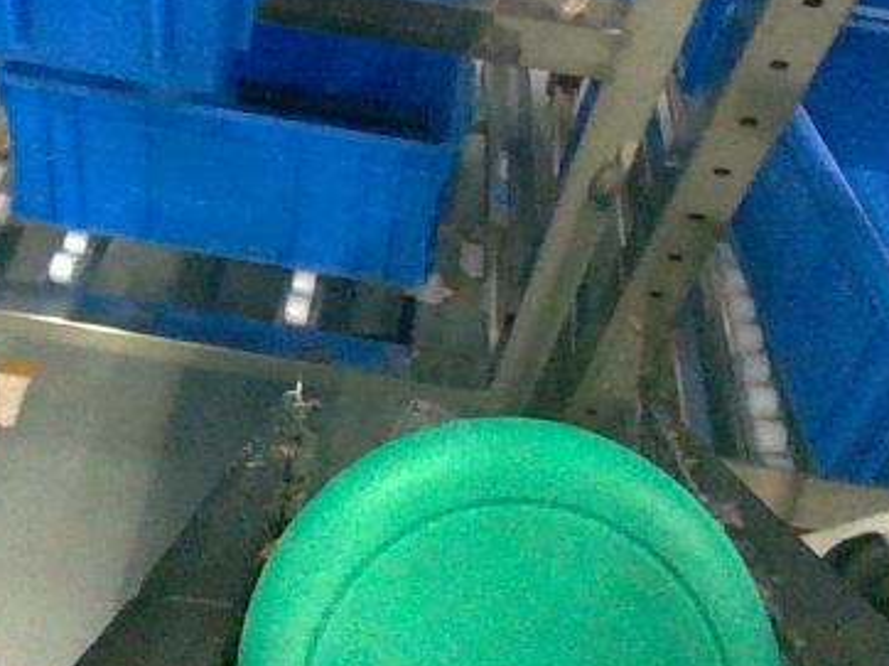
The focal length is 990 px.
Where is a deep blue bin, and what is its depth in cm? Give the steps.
Position in the image: (320, 170)
Opposite edges: (3, 102), (454, 174)
Span in pixels = √((454 - 3)² + (174 - 102)²) = 457 px
Real span ≈ 40.7 cm
Depth = focal length · real span / span in pixels = 990 · 40.7 / 457 = 88.2 cm
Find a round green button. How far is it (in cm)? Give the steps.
Position in the image: (504, 600)
Opposite edges: (254, 597), (757, 597)
Span in pixels = 757 - 254 = 503 px
Real span ≈ 3.5 cm
Depth = focal length · real span / span in pixels = 990 · 3.5 / 503 = 6.9 cm
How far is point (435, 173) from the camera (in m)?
0.872
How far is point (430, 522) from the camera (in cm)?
6.9
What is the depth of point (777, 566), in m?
0.073
